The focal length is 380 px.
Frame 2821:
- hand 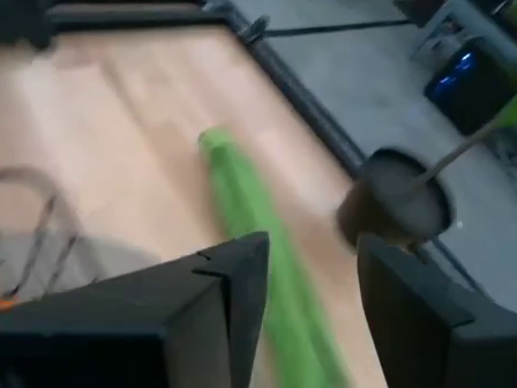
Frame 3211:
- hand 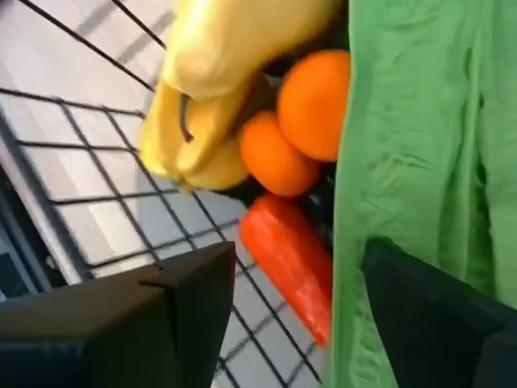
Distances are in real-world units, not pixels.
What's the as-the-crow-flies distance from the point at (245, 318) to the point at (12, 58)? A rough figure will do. ~28 cm
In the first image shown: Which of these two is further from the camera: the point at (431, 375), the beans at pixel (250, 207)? the beans at pixel (250, 207)
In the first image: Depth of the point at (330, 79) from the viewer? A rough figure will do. ~264 cm
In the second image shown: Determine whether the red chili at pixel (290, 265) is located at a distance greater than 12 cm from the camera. yes
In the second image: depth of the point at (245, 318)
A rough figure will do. ~24 cm
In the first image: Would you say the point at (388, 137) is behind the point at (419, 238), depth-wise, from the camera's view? yes
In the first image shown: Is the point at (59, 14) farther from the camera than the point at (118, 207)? yes
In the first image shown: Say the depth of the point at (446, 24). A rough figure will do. ~348 cm
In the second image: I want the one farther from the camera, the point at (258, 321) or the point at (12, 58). the point at (12, 58)
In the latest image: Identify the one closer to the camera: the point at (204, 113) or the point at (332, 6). the point at (332, 6)
